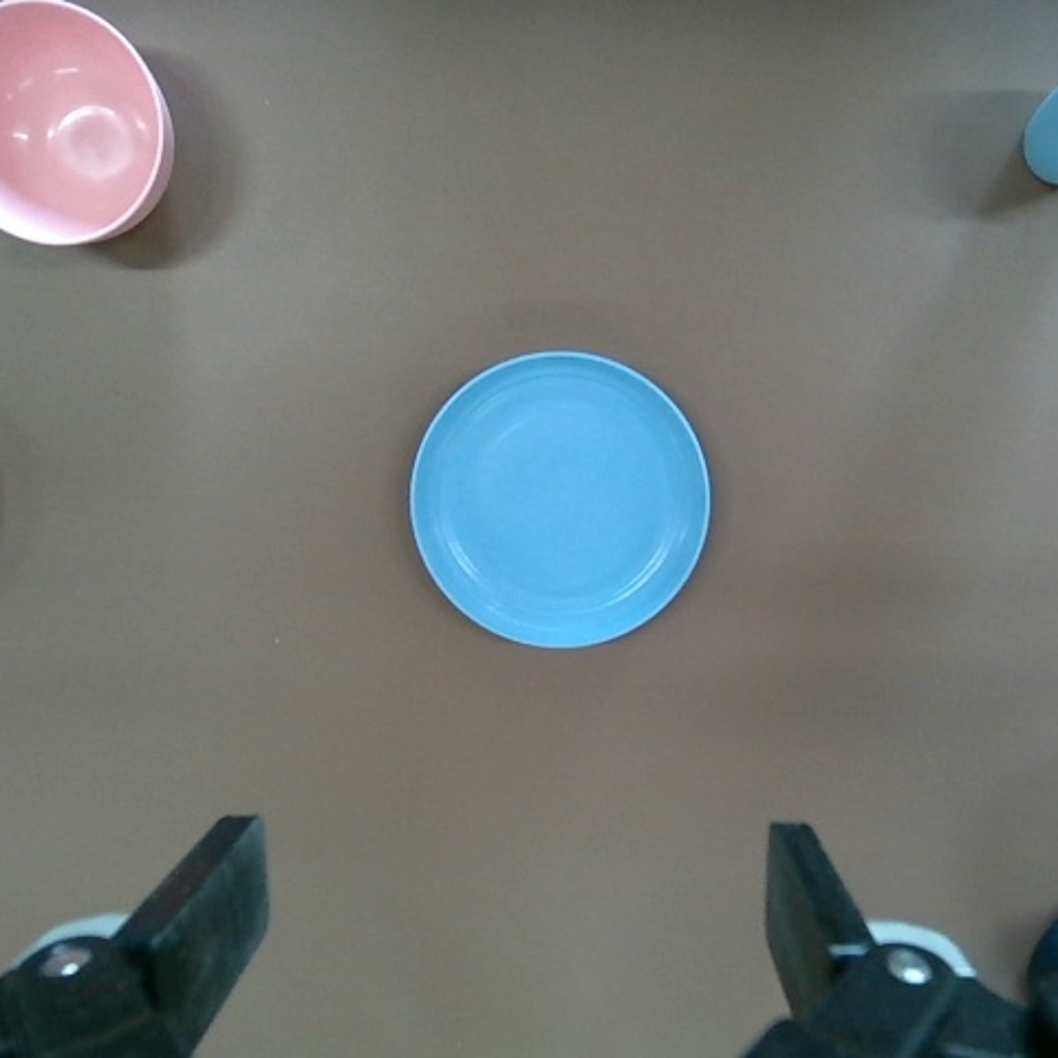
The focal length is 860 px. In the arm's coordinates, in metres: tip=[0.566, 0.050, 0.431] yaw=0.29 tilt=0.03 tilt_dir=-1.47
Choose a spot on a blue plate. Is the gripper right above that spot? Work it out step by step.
Blue plate: pixel (560, 501)
Spot straight below the gripper: (562, 527)
Gap right in the picture: about -0.001 m
Gap up in the picture: about 0.018 m
Picture right, in the arm's axes = (cos(yaw), sin(yaw)) = (cos(0.29), sin(0.29)) = (0.958, 0.286)
Picture up, in the arm's axes = (-sin(yaw), cos(yaw)) = (-0.286, 0.958)
Move = gap right * picture right + gap up * picture up = -0.001 * (0.958, 0.286) + 0.018 * (-0.286, 0.958) = (-0.006, 0.017) m
Goal = tip + move = (0.566, 0.050) + (-0.006, 0.017) = (0.560, 0.067) m
Distance to move = sqrt((-0.006)^2 + 0.017^2) = 0.018 m
Lined up (within 0.02 m)? 0.018 < 0.02, so yes
